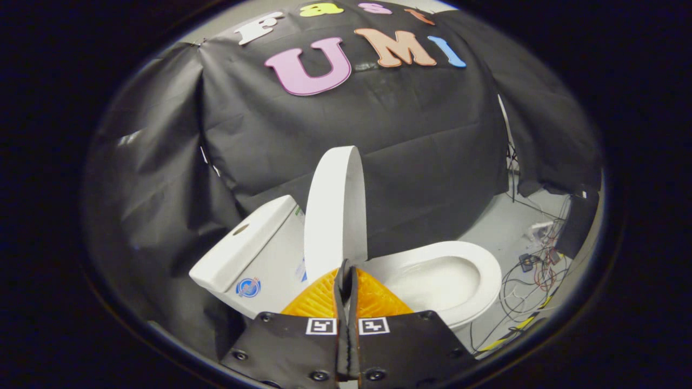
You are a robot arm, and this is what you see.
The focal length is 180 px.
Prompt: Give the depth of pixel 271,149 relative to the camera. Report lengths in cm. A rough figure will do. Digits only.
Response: 57

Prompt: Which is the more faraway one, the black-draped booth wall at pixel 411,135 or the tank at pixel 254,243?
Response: black-draped booth wall

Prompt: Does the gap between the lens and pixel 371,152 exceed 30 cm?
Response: yep

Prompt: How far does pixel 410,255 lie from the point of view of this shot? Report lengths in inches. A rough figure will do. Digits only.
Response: 17

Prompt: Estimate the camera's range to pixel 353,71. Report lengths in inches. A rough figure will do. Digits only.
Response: 19

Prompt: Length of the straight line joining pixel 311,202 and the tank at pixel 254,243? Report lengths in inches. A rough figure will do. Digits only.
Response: 8

